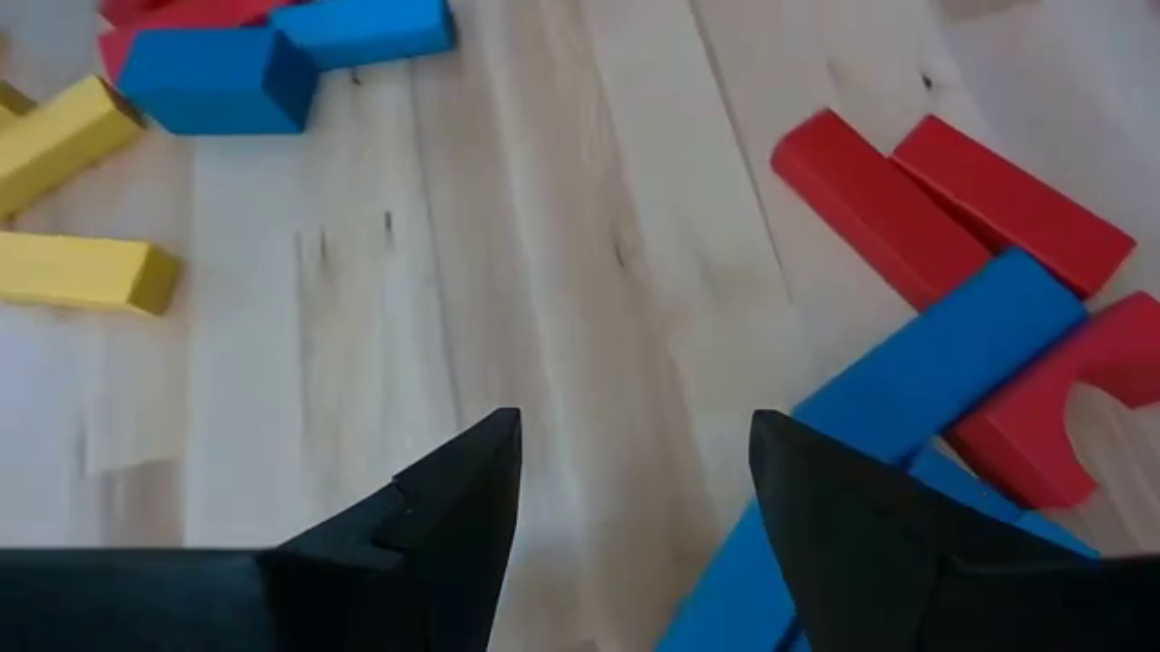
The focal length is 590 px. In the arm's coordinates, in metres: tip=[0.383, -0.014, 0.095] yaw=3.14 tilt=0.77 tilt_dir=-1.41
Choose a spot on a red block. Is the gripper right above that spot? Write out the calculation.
Red block: at (908, 238)
Spot straight below the gripper: (661, 496)
Gap right in the image ≈ 0.086 m
Gap up in the image ≈ 0.077 m
Image right, in the arm's axes = (cos(yaw), sin(yaw)) = (cos(3.14), sin(3.14)) = (-1.000, 0.002)
Image up, in the arm's axes = (-sin(yaw), cos(yaw)) = (-0.002, -1.000)
Move = gap right × image right + gap up × image up = 0.086 × (-1.000, 0.002) + 0.077 × (-0.002, -1.000) = (-0.086, -0.077) m
Target = tip + move = (0.383, -0.014) + (-0.086, -0.077) = (0.297, -0.091) m
Length of the move = √((-0.086)² + (-0.077)²) = 0.115 m
Lined up (within 0.02 m)? 0.115 ≥ 0.02, so no
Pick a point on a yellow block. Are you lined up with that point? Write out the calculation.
Yellow block: at (62, 270)
Spot straight below the gripper: (661, 496)
Gap right in the image ≈ -0.216 m
Gap up in the image ≈ 0.083 m
Image right, in the arm's axes = (cos(yaw), sin(yaw)) = (cos(3.14), sin(3.14)) = (-1.000, 0.002)
Image up, in the arm's axes = (-sin(yaw), cos(yaw)) = (-0.002, -1.000)
Move = gap right × image right + gap up × image up = -0.216 × (-1.000, 0.002) + 0.083 × (-0.002, -1.000) = (0.216, -0.083) m
Target = tip + move = (0.383, -0.014) + (0.216, -0.083) = (0.599, -0.097) m
Length of the move = √(0.216² + (-0.083)²) = 0.231 m
Lined up (within 0.02 m)? 0.231 ≥ 0.02, so no
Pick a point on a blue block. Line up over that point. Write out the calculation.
Blue block: at (220, 82)
Spot straight below the gripper: (661, 496)
Gap right in the image ≈ -0.156 m
Gap up in the image ≈ 0.151 m
Image right, in the arm's axes = (cos(yaw), sin(yaw)) = (cos(3.14), sin(3.14)) = (-1.000, 0.002)
Image up, in the arm's axes = (-sin(yaw), cos(yaw)) = (-0.002, -1.000)
Move = gap right × image right + gap up × image up = -0.156 × (-1.000, 0.002) + 0.151 × (-0.002, -1.000) = (0.156, -0.151) m
Target = tip + move = (0.383, -0.014) + (0.156, -0.151) = (0.539, -0.165) m
Length of the move = √(0.156² + (-0.151)²) = 0.217 m
Lined up before the move (within 0.02 m)? 0.217 ≥ 0.02, so no
